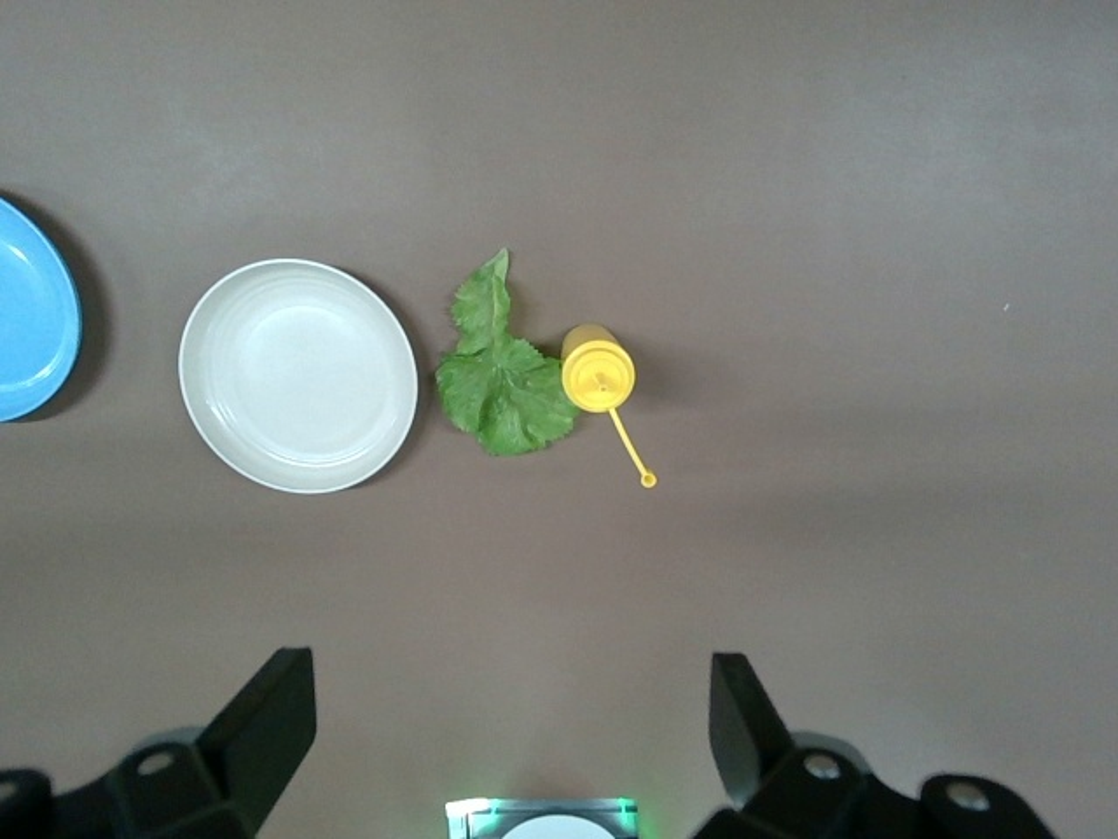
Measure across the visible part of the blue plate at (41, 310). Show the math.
True span ≈ 14.5 cm
Opposite edges: (40, 231), (40, 406)
Span in pixels = 406 - 231 = 175 px
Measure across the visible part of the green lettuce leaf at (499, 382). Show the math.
True span ≈ 14.3 cm
Opposite edges: (458, 294), (531, 449)
Span in pixels = √((531 - 458)² + (449 - 294)²) = 171 px
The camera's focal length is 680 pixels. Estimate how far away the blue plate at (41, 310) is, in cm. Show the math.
Depth = focal length × true span / span in pixels = 680 × 14.5 / 175 = 56.3 cm
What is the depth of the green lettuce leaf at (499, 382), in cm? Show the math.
Depth = focal length × true span / span in pixels = 680 × 14.3 / 171 = 56.9 cm
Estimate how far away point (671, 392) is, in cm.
58.5
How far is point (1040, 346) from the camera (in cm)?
57.3
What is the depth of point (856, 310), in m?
0.567
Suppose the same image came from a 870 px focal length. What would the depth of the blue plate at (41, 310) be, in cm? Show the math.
Depth = focal length × true span / span in pixels = 870 × 14.5 / 175 = 72.1 cm
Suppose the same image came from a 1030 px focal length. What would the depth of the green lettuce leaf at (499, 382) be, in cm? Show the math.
Depth = focal length × true span / span in pixels = 1030 × 14.3 / 171 = 86.1 cm
